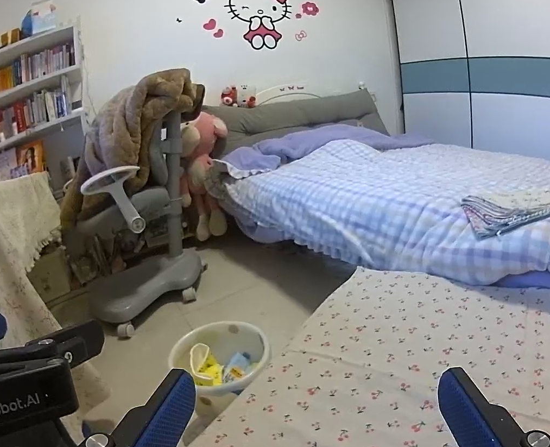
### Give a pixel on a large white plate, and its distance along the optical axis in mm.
not in view

### I'm trying to tell which is farther from the camera, point (333, 26) or point (421, 369).
point (333, 26)

### How far do you reckon point (434, 400) is from the cloth at (397, 406)?
51 millimeters

### Tell me the distance from the viewpoint to point (357, 51).
2625 millimeters

